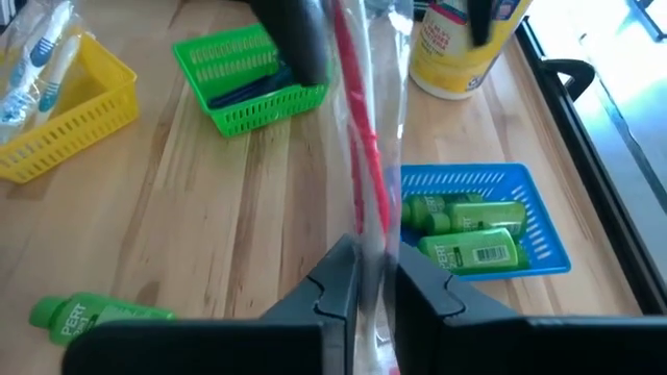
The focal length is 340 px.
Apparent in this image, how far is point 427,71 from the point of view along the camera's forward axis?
0.431m

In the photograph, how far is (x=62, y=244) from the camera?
0.960ft

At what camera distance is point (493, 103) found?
0.463m

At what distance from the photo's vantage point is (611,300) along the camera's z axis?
0.332m

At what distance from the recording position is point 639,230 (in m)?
0.363

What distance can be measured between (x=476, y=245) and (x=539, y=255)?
77mm

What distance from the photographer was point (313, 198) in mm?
349

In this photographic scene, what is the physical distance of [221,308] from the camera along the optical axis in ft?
0.928

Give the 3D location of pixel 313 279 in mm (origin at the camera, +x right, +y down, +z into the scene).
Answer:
(-6, 20, 72)

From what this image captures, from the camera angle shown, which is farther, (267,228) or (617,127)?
(617,127)

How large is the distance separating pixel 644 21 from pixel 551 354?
3.275 metres

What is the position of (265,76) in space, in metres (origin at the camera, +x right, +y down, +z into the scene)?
(-0.093, -0.138, 0.420)

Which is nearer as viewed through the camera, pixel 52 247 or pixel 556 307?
pixel 52 247

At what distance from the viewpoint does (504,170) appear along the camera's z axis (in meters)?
0.340

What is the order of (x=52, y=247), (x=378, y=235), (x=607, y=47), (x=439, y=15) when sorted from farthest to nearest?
(x=607, y=47)
(x=439, y=15)
(x=52, y=247)
(x=378, y=235)

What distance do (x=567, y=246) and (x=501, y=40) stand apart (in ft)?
0.782

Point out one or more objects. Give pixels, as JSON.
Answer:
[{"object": "clear red-striped packet", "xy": [360, 156]}]

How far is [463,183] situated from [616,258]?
0.615 feet
